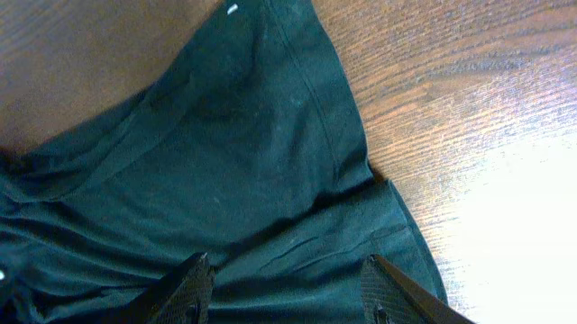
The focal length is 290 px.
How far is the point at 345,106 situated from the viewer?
184 mm

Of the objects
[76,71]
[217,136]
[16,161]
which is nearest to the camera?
[217,136]

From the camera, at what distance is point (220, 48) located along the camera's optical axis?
201 mm

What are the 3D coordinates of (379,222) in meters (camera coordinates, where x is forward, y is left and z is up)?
(0.189, -0.060, -0.040)

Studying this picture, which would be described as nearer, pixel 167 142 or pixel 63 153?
pixel 167 142

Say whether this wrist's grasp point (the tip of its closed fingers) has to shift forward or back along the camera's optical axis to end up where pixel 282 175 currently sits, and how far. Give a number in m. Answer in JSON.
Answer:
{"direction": "forward", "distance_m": 0.110}

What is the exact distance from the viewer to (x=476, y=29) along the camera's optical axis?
15.7cm

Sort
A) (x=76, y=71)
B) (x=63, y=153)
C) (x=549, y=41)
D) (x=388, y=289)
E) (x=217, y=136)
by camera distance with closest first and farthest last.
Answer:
(x=388, y=289) → (x=549, y=41) → (x=217, y=136) → (x=76, y=71) → (x=63, y=153)

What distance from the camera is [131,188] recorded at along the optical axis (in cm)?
24.7

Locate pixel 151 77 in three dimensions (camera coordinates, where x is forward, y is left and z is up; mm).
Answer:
(222, 103, 64)

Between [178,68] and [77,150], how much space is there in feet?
0.425

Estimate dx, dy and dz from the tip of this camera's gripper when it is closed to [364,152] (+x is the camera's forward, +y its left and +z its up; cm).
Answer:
(9.0, -5.0, 4.0)

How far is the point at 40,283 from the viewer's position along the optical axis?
1.005ft

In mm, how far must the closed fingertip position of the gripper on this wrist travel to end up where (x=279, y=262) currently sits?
128

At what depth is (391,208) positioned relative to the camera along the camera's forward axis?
186 millimetres

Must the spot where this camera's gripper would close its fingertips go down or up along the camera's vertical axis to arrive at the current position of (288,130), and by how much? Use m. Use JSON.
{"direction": "up", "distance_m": 0.055}

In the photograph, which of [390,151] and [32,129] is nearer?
[390,151]

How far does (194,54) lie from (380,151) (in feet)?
0.474

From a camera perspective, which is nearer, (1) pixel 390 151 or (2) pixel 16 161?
(1) pixel 390 151

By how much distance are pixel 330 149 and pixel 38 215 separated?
0.289 m

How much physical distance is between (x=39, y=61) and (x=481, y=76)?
13.30 inches

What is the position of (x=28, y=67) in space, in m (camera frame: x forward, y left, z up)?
(0.257, 0.228, 0.083)

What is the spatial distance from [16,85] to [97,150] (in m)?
0.105

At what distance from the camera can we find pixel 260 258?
8.64 inches

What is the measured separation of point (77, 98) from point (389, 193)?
26.1 centimetres

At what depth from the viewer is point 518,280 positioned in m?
0.174

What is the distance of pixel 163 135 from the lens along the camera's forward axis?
227mm
